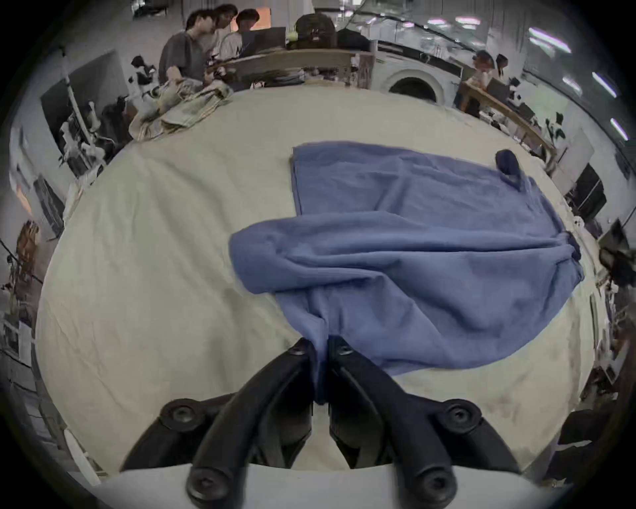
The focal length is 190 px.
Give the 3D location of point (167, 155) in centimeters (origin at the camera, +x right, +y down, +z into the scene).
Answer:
(-29.4, -19.4, 25.7)

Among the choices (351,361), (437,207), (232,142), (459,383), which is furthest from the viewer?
(232,142)

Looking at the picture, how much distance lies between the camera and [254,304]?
0.135 m

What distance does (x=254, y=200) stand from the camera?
0.187m

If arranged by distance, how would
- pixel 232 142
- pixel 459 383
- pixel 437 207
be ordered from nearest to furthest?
pixel 459 383, pixel 437 207, pixel 232 142

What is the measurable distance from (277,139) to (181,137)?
0.269 metres

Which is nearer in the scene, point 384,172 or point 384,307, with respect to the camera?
point 384,307

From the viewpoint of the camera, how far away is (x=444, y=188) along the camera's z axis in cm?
20.4

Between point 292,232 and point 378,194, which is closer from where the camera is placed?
point 292,232

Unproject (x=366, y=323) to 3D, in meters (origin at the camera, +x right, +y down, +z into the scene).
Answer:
(0.033, 0.047, 0.121)

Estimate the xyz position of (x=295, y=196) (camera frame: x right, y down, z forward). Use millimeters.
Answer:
(-23, -62, 189)

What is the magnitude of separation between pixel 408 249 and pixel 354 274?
0.056 m

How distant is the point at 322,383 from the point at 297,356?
2.4cm

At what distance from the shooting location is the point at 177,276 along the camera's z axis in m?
0.142

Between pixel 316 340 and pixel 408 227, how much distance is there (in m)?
0.122

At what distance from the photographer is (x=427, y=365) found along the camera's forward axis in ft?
0.359

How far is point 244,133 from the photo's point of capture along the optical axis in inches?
10.83

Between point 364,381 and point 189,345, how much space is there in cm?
13.2

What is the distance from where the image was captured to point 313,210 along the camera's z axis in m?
0.179

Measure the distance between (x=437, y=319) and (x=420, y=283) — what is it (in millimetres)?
33

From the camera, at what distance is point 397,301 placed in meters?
0.126

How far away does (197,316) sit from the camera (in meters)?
0.128
